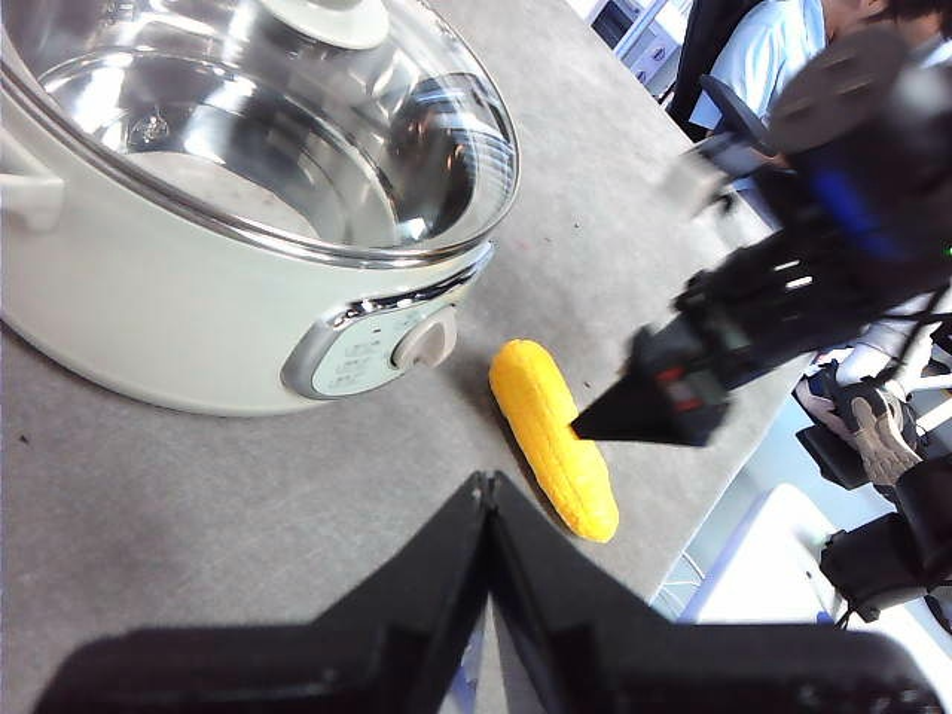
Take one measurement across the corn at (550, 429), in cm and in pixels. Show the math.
True size ~ 13.8 cm
Opposite edges: (507, 343), (606, 541)
Size in the image = sqrt((606 - 507)**2 + (541 - 343)**2) = 221 px
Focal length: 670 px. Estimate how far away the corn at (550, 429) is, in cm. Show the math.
Distance from the camera = focal length * true size / size in the image = 670 * 13.8 / 221 = 41.8 cm
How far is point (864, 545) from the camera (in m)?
0.517
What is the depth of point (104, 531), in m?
0.285
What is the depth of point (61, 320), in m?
0.265
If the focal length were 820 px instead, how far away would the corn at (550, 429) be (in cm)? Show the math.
Distance from the camera = focal length * true size / size in the image = 820 * 13.8 / 221 = 51.2 cm
